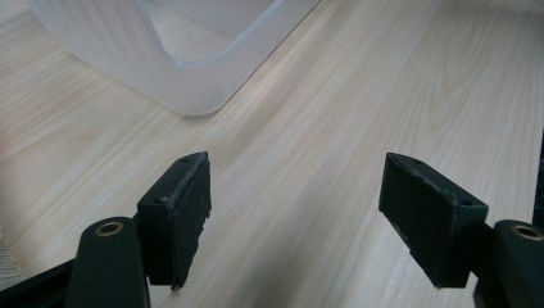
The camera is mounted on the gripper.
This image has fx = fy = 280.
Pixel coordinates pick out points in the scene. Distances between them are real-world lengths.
The direct distance between the point at (285, 14) and the point at (497, 172) works out to 171 millimeters.
The depth of the point at (121, 141) is 162 millimeters.
The point at (497, 172) has a depth from the camera of 175 millimeters.
The point at (282, 168) is at a depth of 163 millimeters.
Between the point at (259, 34) and the point at (285, 14), the one that lies farther from the camera is the point at (285, 14).
A straight line from the point at (57, 27) to the point at (259, 34) would be 122 millimeters long.
From where the picture was taken, the point at (57, 27) is about 165 millimeters away.
